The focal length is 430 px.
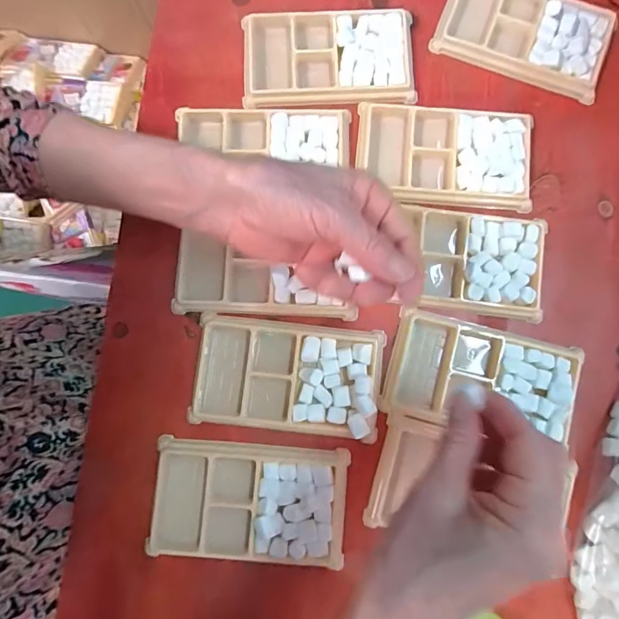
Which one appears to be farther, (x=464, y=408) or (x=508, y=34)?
(x=508, y=34)

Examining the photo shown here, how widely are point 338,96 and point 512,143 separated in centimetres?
14.1

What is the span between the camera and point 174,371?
1.064 ft

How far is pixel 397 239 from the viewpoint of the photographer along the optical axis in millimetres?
239

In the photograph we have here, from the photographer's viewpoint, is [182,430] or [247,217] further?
[182,430]

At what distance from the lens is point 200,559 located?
0.305m

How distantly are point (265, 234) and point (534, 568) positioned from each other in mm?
192

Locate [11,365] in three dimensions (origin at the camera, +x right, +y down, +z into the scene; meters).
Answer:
(-0.241, 0.046, 0.359)

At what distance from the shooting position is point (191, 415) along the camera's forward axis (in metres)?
0.312

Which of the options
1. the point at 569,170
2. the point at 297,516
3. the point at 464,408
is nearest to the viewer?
the point at 464,408

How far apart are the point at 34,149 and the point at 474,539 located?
30.5cm

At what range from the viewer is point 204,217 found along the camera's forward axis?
236 mm

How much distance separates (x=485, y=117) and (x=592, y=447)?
261 mm

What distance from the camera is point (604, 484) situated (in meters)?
0.294

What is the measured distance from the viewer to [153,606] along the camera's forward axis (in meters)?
0.298

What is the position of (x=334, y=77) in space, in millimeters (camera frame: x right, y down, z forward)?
(21, -187, 341)

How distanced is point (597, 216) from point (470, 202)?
0.104m

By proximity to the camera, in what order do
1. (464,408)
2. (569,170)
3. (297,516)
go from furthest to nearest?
1. (569,170)
2. (297,516)
3. (464,408)

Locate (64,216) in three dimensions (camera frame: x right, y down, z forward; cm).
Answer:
(-34.4, -13.2, 61.7)

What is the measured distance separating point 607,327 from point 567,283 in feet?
0.147

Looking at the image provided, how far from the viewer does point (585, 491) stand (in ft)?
0.971

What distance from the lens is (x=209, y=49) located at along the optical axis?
14.05 inches
